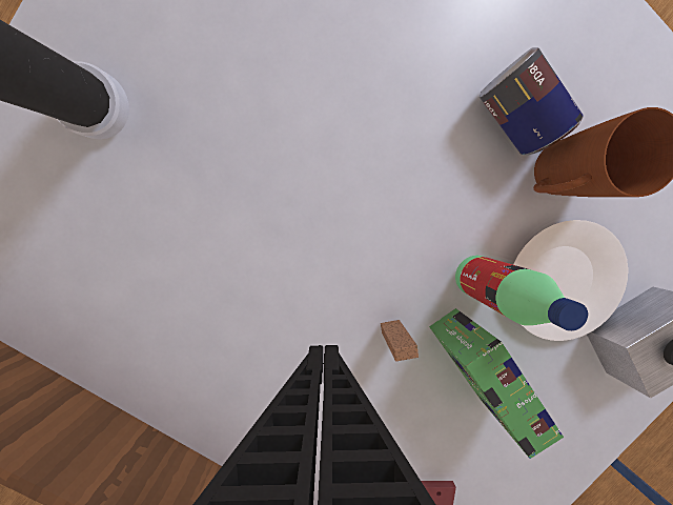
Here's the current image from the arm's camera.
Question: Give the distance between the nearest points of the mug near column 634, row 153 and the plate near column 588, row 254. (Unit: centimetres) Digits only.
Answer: 3.7

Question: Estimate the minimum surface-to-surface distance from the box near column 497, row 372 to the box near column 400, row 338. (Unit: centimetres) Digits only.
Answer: 4.8

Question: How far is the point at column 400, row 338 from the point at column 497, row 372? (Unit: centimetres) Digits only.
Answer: 12.3

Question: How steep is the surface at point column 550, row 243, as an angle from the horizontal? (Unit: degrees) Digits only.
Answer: 20

